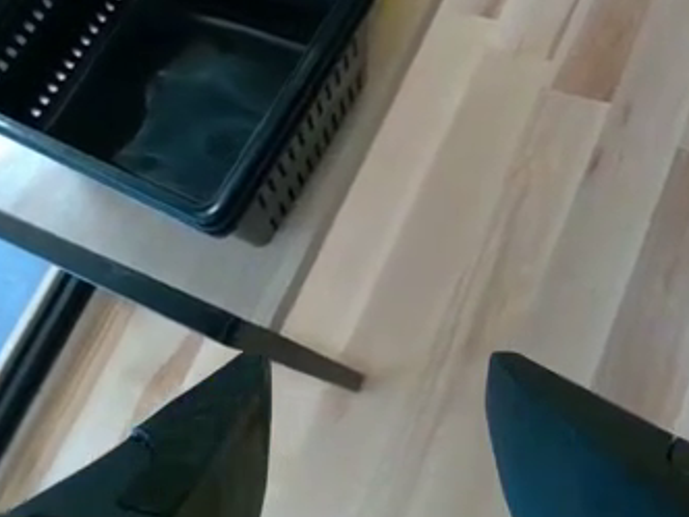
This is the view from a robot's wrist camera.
How far into the scene is the black basket seen at column 160, row 65, counting from the camera? Report lengths in cm. Round it. Answer: about 30 centimeters
Which is closest to the camera between pixel column 146, row 84 and pixel column 652, row 420? Answer: pixel column 146, row 84
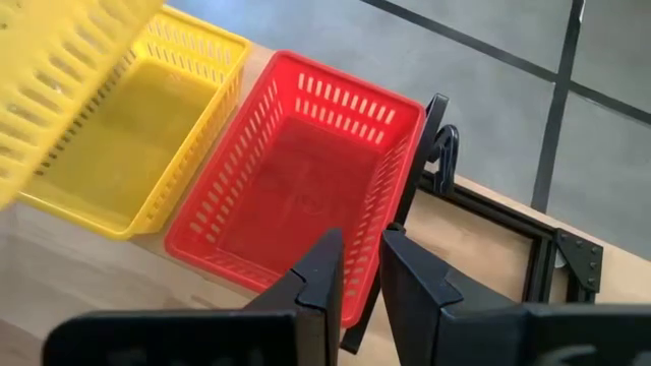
How far into the scene is the shelf seen at column 71, row 280, counting from the camera? Report lengths in cm. Round it. Answer: about 34 centimeters
Which is closest to the camera between the red basket seen at column 306, row 193 and pixel column 395, row 194? Answer: pixel column 395, row 194
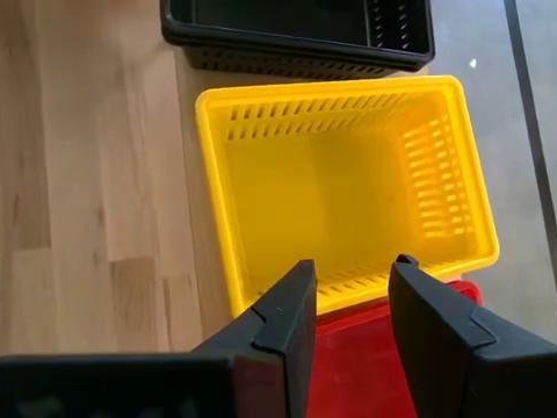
How far into the scene is pixel column 120, row 64, counting from the camera? Report lengths in cm. Round it. Answer: about 39 centimeters
Which is closest to the camera between pixel column 543, row 296 and pixel column 263, row 326? Answer: pixel column 263, row 326
